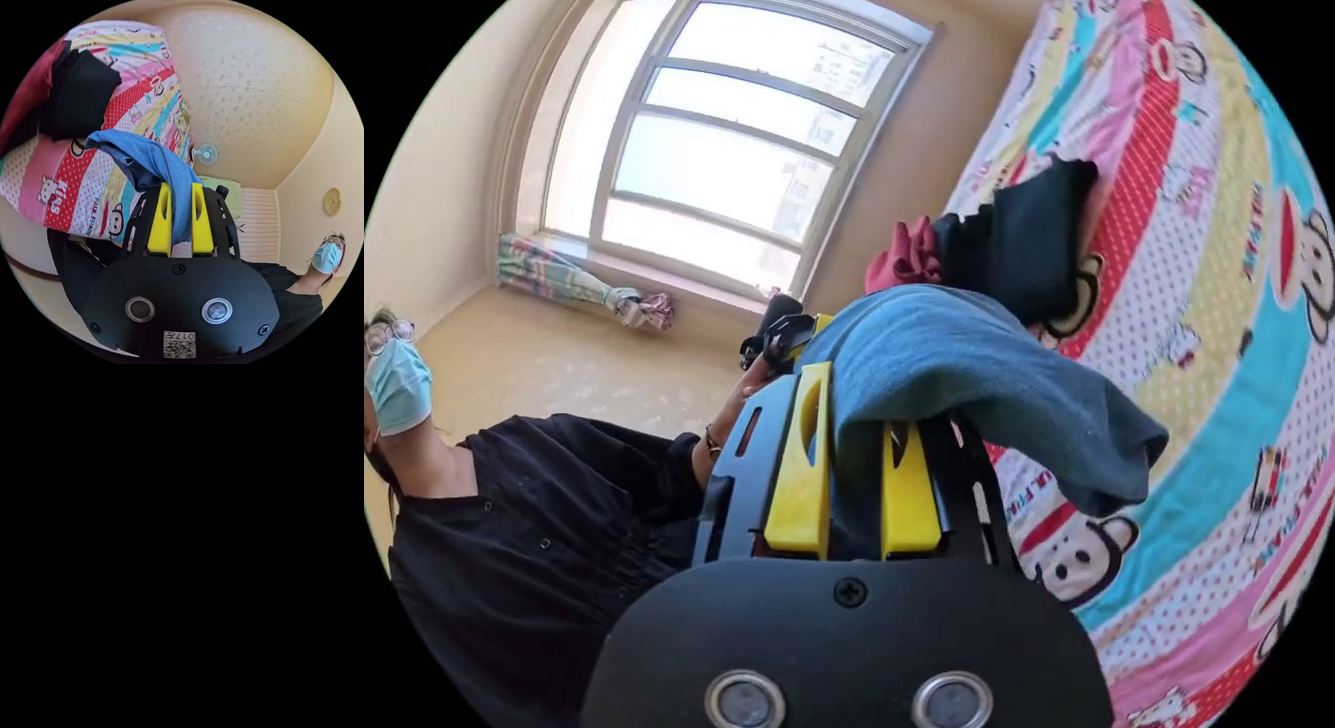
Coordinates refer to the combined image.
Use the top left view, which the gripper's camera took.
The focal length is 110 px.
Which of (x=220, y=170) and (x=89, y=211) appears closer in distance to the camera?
(x=89, y=211)

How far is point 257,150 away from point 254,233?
1883 mm

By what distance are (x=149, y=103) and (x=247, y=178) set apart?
248.5cm

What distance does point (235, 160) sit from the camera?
1.90m

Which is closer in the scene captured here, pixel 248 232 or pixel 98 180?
pixel 98 180

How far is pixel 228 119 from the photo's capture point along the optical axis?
1.24 m

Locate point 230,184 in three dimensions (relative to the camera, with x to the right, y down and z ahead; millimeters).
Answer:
(1142, -26, 2455)

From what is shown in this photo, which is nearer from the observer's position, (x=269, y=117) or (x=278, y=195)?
(x=269, y=117)

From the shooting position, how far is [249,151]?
1.62m

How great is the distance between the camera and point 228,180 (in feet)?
8.37

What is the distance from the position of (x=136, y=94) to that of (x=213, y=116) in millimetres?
1151

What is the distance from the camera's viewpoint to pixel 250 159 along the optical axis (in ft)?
5.85

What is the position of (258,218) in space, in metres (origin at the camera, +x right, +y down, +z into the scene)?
(1.858, 0.805, 2.229)

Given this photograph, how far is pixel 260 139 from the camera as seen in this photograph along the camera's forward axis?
1346 mm

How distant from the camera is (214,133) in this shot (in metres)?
1.51

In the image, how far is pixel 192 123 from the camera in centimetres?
142.1

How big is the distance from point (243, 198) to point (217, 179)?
855mm
